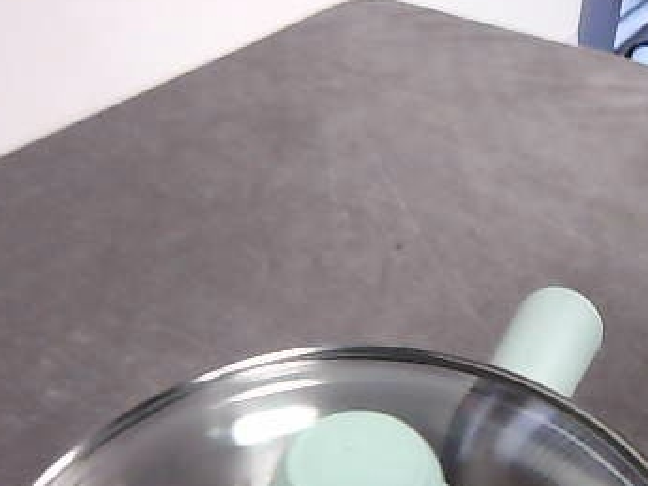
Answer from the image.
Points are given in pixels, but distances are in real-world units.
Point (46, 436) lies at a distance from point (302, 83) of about 16 in.
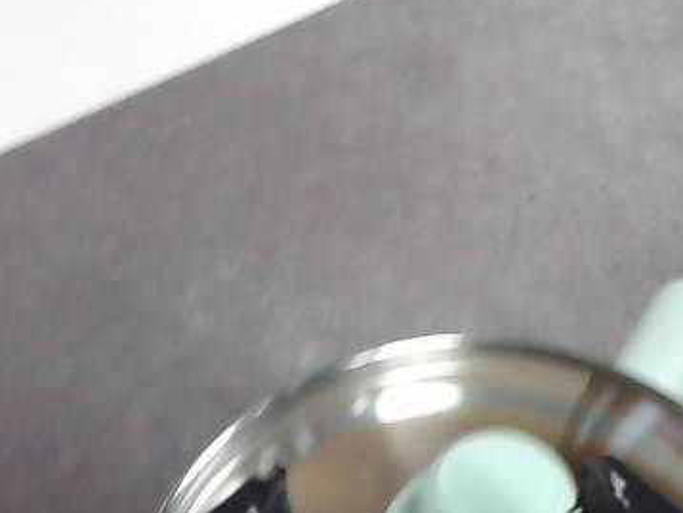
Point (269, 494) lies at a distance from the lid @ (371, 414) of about 5 in.
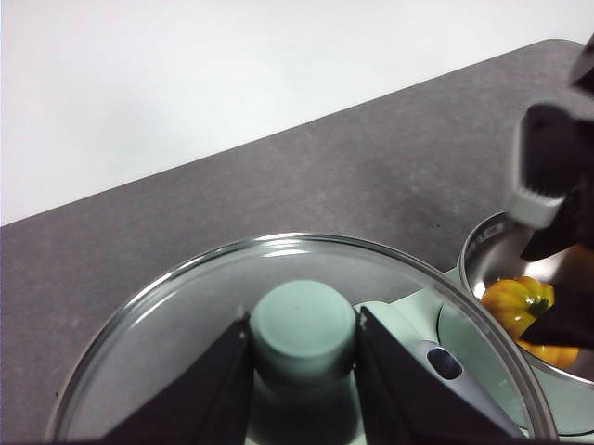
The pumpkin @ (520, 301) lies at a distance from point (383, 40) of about 19 in.
